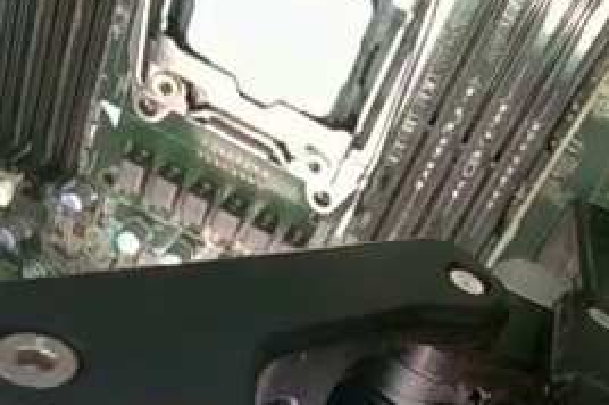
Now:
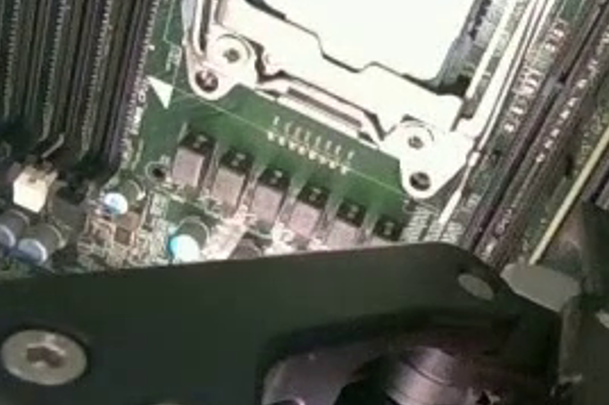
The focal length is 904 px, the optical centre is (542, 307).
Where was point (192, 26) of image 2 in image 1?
[135, 62]
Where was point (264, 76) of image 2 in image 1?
[193, 106]
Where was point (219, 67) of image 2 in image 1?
[156, 96]
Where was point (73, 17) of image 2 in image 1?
[40, 50]
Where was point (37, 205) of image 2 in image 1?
[5, 200]
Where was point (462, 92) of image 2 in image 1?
[352, 128]
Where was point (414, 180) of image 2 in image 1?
[318, 198]
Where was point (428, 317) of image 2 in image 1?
on the gripper
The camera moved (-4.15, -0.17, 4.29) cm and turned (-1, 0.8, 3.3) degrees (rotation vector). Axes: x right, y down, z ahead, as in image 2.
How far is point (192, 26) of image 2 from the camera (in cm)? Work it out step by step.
Same point in image 1: (135, 62)
Lens distortion: small
Without the rotation = (135, 62) rotated by (1, -0.8, -3.3) degrees = (104, 68)
Shift in x = 104 - 192 = -88 px
Pixels from centre = 104 - 542 = -438 px
Depth = (focal length · move right - pixels from centre · move ahead) / shift = (904 · (-4.15) - (-438) · 4.29) / (-88) = (-3751.6 - (-1879.02)) / (-88) = -1872.58 / (-88) = 21.3 cm
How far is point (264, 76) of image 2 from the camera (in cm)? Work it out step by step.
Same point in image 1: (193, 106)
Lens distortion: small
Without the rotation = (193, 106) rotated by (1, -0.8, -3.3) degrees = (165, 109)
Shift in x = 165 - 264 = -99 px
Pixels from centre = 165 - 542 = -377 px
Depth = (focal length · move right - pixels from centre · move ahead) / shift = (904 · (-4.15) - (-377) · 4.29) / (-99) = (-3751.6 - (-1617.33)) / (-99) = -2134.27 / (-99) = 21.6 cm
